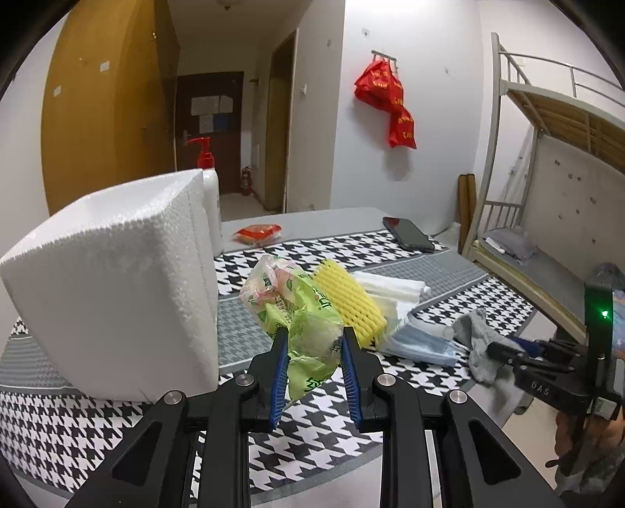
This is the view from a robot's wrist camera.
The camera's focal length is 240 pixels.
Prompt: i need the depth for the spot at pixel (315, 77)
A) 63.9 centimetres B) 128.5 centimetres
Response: B)

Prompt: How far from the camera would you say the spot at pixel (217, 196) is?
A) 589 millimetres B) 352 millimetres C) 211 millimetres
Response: B)

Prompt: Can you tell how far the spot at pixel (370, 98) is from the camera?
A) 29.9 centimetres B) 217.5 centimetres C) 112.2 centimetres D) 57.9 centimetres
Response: C)

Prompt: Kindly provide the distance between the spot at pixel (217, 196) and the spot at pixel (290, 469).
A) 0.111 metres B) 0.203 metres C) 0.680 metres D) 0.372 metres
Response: D)

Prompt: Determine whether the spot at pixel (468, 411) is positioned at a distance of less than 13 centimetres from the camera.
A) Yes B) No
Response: A)

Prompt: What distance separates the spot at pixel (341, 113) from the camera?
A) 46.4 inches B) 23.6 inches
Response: A)

